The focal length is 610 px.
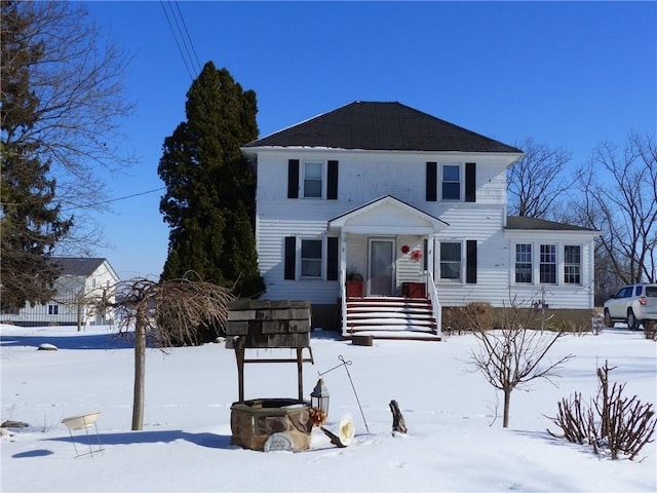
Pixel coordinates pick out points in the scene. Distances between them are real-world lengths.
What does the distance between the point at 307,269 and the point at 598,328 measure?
1060 cm

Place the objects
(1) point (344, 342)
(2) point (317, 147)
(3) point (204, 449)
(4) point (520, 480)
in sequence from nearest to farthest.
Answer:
(4) point (520, 480) → (3) point (204, 449) → (1) point (344, 342) → (2) point (317, 147)

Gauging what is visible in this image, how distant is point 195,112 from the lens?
72.8 feet

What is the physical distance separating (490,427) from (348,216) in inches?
539

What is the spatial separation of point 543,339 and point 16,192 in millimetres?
15821

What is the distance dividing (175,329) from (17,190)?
456 inches

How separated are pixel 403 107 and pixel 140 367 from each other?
20863 millimetres

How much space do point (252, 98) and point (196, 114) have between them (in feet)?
10.2

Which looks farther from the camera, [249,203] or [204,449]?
[249,203]

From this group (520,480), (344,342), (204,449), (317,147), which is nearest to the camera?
(520,480)

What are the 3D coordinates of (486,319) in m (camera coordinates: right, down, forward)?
(5.32, 2.48, 20.69)

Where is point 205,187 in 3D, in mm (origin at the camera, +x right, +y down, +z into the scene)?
(-4338, -2087, 21688)

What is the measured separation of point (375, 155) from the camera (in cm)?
2286

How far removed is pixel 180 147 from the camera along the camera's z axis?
22.9 m

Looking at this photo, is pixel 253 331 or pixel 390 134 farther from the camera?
pixel 390 134

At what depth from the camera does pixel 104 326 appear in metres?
35.7

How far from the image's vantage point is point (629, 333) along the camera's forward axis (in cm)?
2248

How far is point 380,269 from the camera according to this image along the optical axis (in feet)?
75.4

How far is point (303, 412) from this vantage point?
684 centimetres

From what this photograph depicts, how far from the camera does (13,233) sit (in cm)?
1678

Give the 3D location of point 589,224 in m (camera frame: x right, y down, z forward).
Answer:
(21.98, -1.86, 51.59)

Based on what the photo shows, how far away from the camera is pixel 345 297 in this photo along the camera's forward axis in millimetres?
20688

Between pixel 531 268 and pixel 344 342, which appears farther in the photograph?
pixel 531 268
